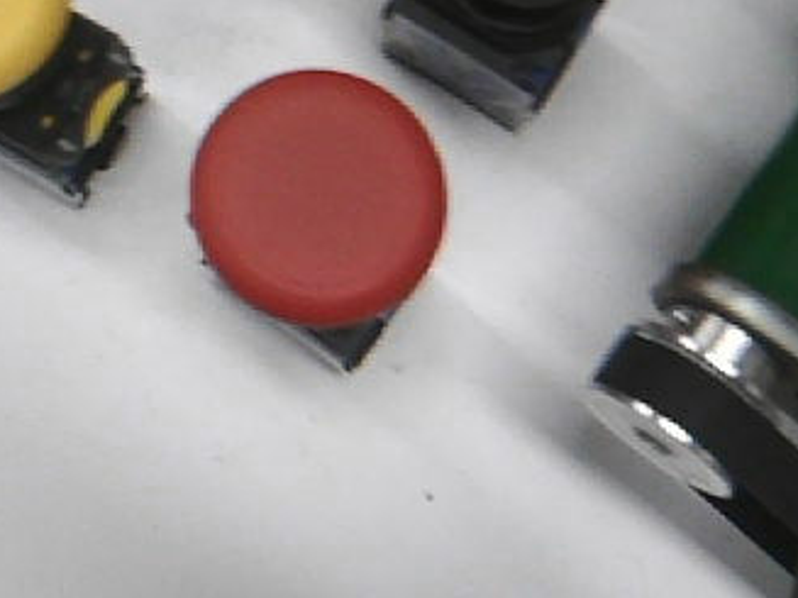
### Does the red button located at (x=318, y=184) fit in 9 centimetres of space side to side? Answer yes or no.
yes

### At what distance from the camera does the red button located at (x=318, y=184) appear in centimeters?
17.7 centimetres

